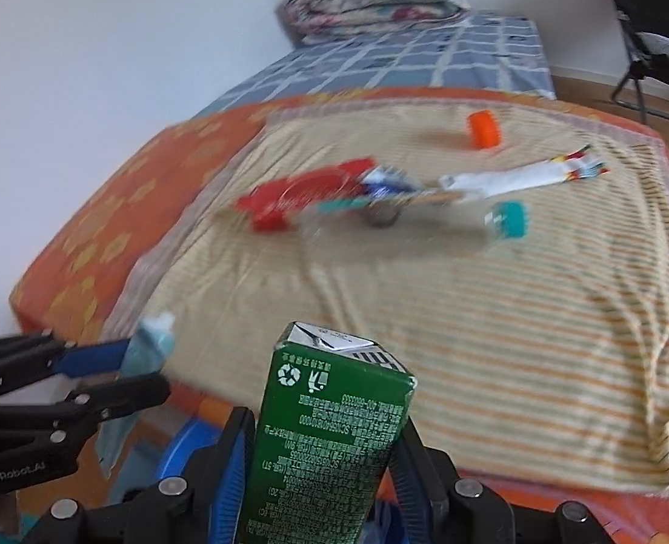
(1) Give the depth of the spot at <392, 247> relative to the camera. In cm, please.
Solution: 33.3 centimetres.
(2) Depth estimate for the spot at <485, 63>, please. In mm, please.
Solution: 748 millimetres.
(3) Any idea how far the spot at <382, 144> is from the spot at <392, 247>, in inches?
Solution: 7.8 inches.
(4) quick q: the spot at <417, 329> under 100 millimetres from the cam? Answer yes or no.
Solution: No.
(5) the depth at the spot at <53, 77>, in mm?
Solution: 631 millimetres.
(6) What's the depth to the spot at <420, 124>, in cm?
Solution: 48.8 centimetres.
